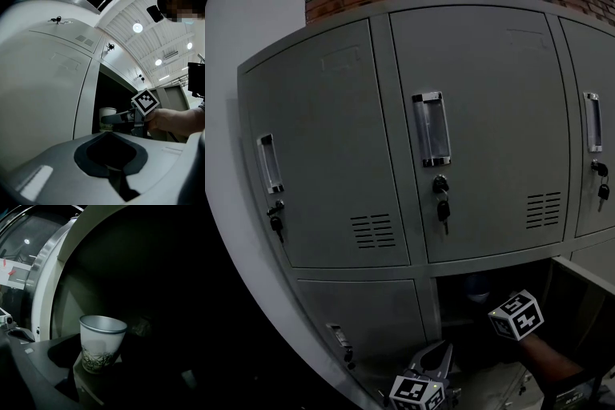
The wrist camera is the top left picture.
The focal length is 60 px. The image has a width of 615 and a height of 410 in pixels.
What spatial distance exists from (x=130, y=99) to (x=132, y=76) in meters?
0.142

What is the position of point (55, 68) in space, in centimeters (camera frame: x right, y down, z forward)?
(-8.6, -6.1, 8.7)

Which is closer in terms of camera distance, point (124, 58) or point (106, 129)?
point (106, 129)

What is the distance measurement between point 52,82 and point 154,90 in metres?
0.396

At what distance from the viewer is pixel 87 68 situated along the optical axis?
0.134 metres

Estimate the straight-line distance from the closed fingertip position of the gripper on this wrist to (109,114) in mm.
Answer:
97

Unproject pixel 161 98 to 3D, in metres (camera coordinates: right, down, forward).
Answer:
(0.284, -0.020, 0.219)

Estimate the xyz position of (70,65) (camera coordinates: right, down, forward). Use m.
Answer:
(-0.068, -0.079, 0.108)

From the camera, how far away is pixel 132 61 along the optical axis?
1.698ft

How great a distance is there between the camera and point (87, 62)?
140 mm

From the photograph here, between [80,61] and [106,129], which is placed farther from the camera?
[106,129]

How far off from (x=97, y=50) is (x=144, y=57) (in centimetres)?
421.0

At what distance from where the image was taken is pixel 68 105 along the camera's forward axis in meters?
0.087

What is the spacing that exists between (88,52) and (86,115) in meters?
0.189

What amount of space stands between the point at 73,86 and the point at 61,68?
0.046 m

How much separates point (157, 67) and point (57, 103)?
5.228 m

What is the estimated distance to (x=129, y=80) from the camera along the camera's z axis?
0.270 m

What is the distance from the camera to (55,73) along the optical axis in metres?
0.086

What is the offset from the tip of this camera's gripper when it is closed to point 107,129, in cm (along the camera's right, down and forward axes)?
(0.2, 3.9, 8.4)

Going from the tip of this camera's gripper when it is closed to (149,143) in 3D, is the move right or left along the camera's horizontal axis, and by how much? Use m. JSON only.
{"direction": "right", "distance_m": 0.037}

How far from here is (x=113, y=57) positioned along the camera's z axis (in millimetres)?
251

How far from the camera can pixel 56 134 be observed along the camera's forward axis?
6.5 cm

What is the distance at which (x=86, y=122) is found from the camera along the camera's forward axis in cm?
9.7

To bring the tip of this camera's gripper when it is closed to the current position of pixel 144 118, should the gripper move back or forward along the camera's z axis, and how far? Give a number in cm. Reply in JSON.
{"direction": "forward", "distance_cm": 3.0}

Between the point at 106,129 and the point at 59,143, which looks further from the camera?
the point at 106,129

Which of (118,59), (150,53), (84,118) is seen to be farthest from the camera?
(150,53)

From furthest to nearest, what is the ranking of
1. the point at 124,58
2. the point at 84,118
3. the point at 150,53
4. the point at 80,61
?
the point at 150,53, the point at 124,58, the point at 80,61, the point at 84,118
